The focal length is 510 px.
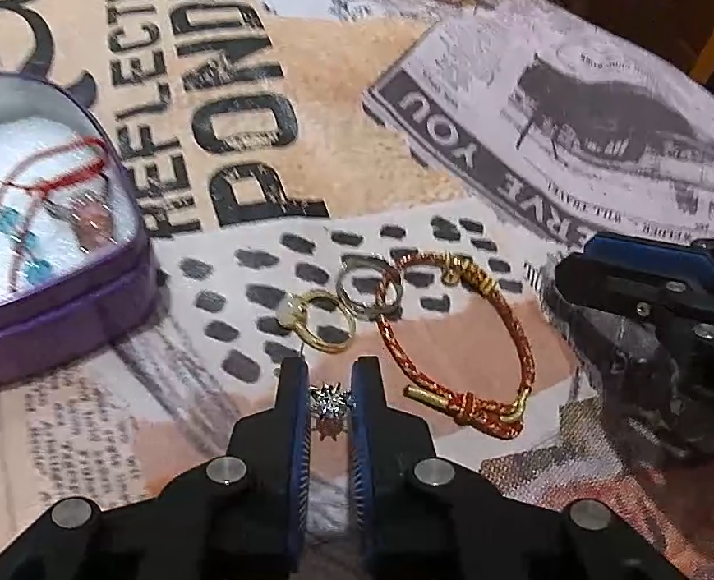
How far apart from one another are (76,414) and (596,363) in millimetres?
174

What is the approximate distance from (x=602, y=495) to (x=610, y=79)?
0.243 m

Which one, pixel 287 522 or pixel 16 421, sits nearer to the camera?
pixel 287 522

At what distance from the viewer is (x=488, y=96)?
9.43 inches

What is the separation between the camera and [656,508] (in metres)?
0.142

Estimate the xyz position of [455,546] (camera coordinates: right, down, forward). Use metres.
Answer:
(0.014, 0.037, 0.065)

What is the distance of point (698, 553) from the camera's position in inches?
5.07

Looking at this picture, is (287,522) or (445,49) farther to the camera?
(445,49)

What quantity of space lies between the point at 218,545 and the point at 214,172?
0.135 m

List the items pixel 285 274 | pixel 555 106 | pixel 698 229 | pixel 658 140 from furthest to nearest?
pixel 555 106, pixel 658 140, pixel 698 229, pixel 285 274

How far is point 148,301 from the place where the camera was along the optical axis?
0.135 meters

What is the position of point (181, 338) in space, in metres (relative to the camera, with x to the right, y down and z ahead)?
(-0.050, 0.014, 0.138)

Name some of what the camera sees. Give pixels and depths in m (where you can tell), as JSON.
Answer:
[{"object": "gold ring", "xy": [320, 322]}, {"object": "purple heart-shaped tin", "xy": [3, 326], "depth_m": 0.097}, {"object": "red-string bracelet", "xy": [78, 177]}, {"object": "silver ring", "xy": [369, 285]}, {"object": "red-and-gold rope bracelet", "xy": [455, 342]}]

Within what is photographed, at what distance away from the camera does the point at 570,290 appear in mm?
174

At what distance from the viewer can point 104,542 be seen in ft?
0.209

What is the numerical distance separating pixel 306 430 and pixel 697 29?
1.991m

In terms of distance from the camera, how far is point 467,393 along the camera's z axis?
0.153 m

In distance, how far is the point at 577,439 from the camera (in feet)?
0.502
